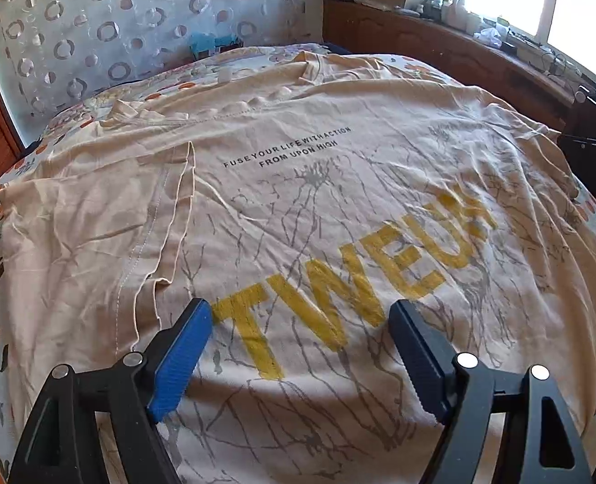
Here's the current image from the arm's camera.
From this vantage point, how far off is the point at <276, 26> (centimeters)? 154.3 cm
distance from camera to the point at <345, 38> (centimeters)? 158.4 cm
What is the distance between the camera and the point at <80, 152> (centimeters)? 18.4 cm
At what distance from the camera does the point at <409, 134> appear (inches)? 8.3 in
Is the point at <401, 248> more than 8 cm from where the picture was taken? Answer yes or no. yes
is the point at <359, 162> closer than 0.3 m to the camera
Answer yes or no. yes
